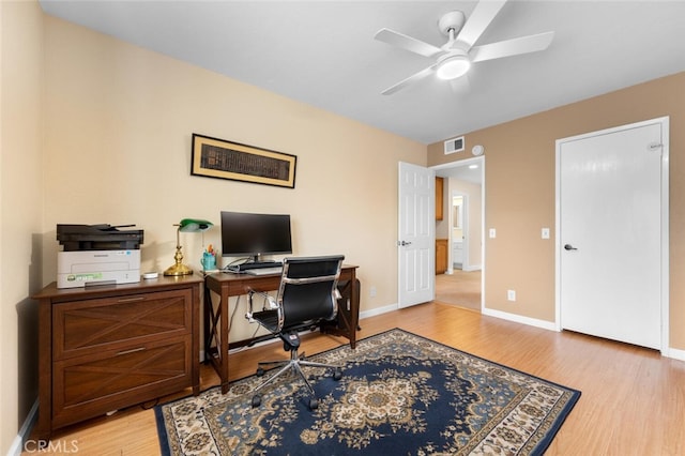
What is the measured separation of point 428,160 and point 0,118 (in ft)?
14.0

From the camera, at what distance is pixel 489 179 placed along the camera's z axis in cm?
357

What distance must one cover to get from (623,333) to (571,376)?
3.71 ft

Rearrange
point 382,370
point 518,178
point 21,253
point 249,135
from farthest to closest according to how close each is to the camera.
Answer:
1. point 518,178
2. point 249,135
3. point 382,370
4. point 21,253

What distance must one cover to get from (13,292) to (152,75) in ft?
5.56

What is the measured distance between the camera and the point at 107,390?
60.2 inches

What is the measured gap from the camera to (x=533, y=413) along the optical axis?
164cm

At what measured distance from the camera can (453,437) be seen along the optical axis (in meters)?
1.46

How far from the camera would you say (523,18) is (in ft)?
5.64

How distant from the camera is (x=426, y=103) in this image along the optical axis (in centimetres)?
293

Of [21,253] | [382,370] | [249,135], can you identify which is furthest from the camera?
[249,135]

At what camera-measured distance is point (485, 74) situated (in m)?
2.37

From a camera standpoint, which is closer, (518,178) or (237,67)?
(237,67)

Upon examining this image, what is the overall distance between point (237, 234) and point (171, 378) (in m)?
1.06

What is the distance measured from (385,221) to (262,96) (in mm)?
2104

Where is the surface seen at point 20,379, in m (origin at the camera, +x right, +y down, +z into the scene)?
(-1.68, 0.79, 1.44)

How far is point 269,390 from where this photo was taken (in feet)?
6.21

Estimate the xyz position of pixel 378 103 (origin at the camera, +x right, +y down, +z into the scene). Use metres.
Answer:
(0.39, -1.34, 2.95)

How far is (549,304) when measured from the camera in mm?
3078

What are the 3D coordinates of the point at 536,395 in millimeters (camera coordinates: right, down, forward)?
(1291, 1113, 1823)

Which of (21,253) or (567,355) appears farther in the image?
(567,355)

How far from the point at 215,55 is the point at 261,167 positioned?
3.08 feet

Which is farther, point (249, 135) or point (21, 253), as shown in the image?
point (249, 135)
